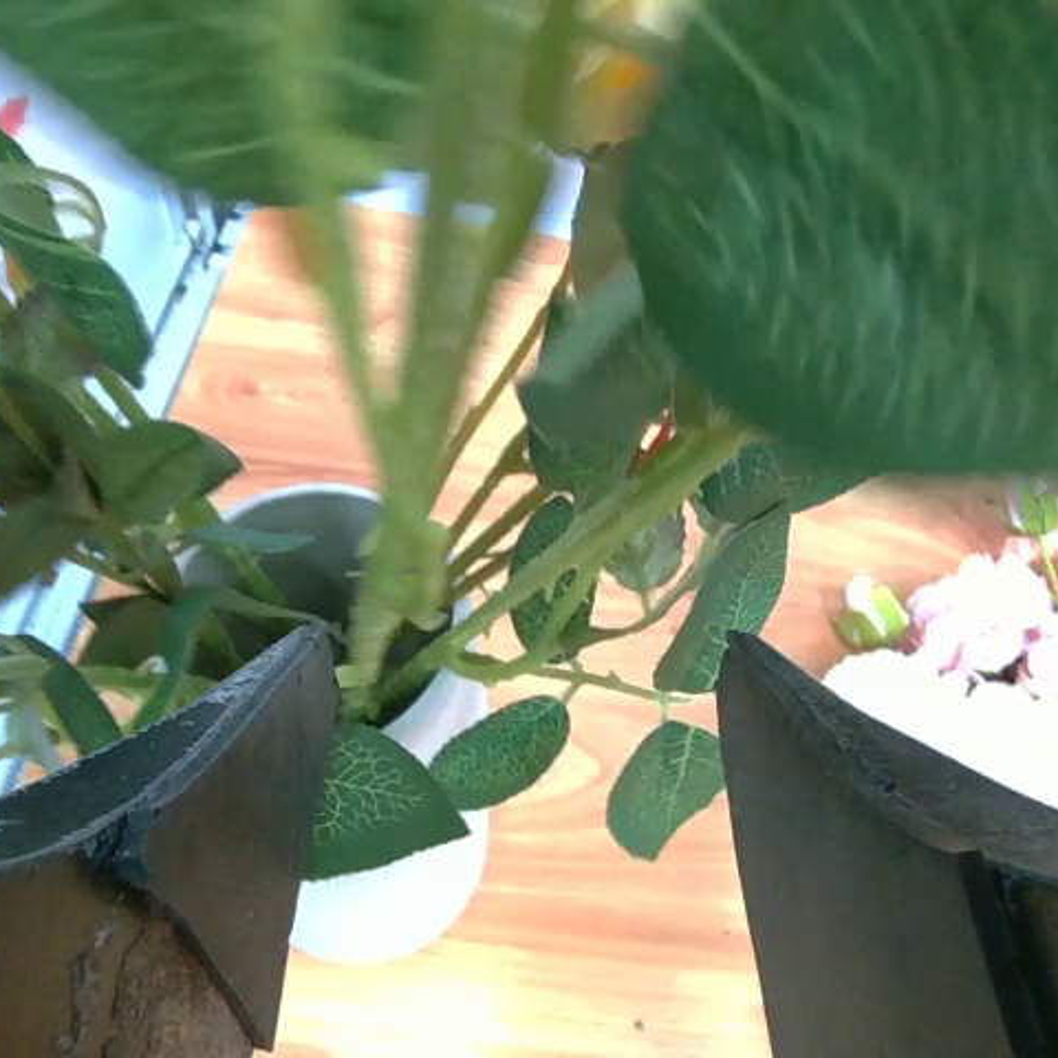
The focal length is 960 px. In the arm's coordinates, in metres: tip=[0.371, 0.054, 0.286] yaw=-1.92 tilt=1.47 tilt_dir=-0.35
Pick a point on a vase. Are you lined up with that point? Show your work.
Vase: at (378, 913)
Going straight down, the gripper lands at: (512, 733)
Error right in the image ≈ -0.036 m
Error up in the image ≈ 0.004 m
Image right, in the arm's axes = (cos(yaw), sin(yaw)) = (cos(-1.92), sin(-1.92)) = (-0.342, -0.940)
Image up, in the arm's axes = (-sin(yaw), cos(yaw)) = (0.940, -0.342)
Move = error right × image right + error up × image up = -0.036 × (-0.342, -0.940) + 0.004 × (0.940, -0.342) = (0.016, 0.032) m
New position = tip + move = (0.371, 0.054) + (0.016, 0.032) = (0.387, 0.086) m
Distance to move = √(0.016² + 0.032²) = 0.036 m
Lined up (within 0.02 m)? 0.036 ≥ 0.02, so no
